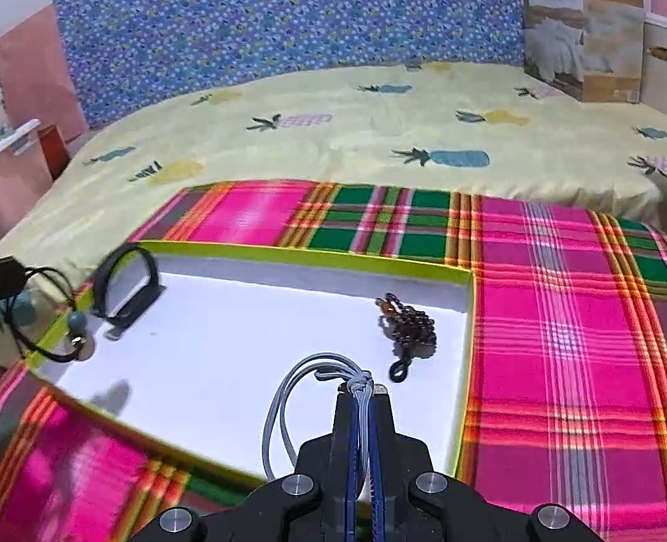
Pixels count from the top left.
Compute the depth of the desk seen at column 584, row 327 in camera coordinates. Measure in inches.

About 8.7 in.

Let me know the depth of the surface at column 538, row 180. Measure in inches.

The surface at column 538, row 180 sits about 21.5 in away.

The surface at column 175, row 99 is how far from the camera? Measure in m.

1.236 m from the camera.

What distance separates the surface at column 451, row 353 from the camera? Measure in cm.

22.2 cm.

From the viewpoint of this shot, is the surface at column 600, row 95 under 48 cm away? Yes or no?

no

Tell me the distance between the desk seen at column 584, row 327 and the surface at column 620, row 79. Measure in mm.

Somewhere around 1293 mm.

